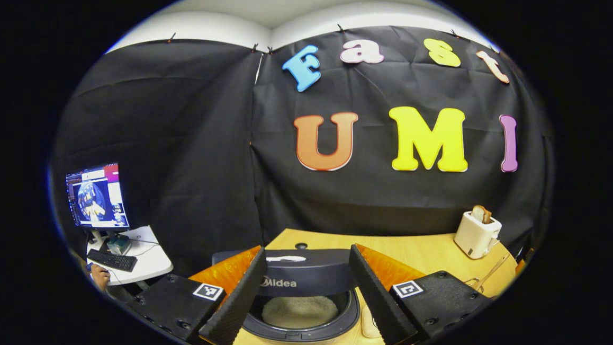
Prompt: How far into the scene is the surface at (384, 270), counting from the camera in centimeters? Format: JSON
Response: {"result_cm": 8.8}

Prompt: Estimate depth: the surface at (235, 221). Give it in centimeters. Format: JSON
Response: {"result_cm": 86.7}

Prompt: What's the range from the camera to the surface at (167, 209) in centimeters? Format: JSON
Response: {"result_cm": 59.4}

